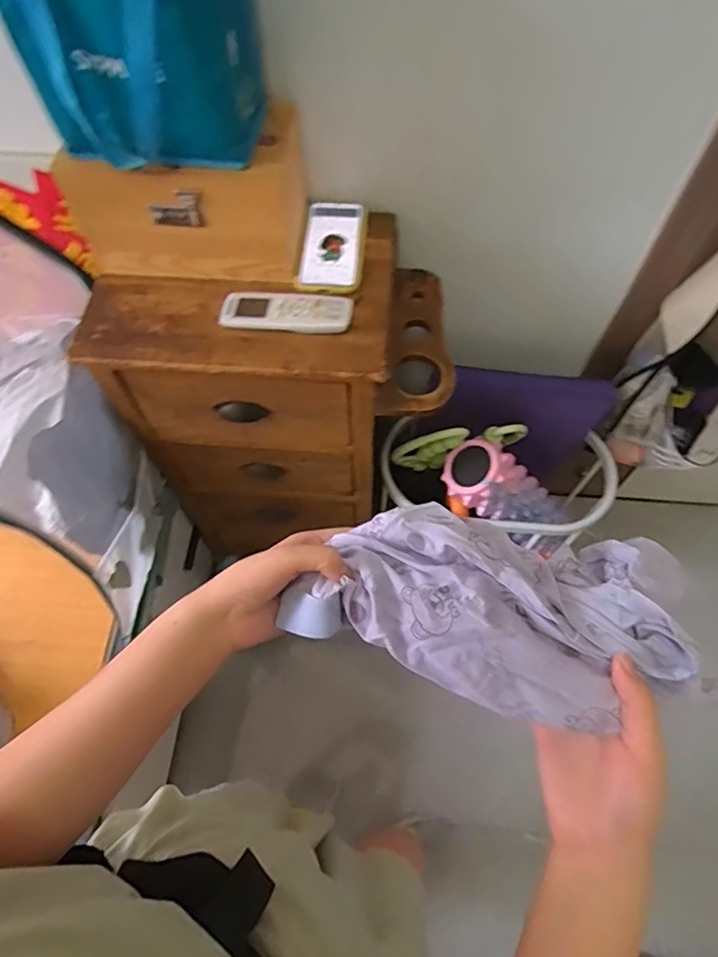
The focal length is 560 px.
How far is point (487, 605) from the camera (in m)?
0.326
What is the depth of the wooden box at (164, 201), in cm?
71.2
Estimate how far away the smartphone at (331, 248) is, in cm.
76.1
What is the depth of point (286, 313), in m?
0.683
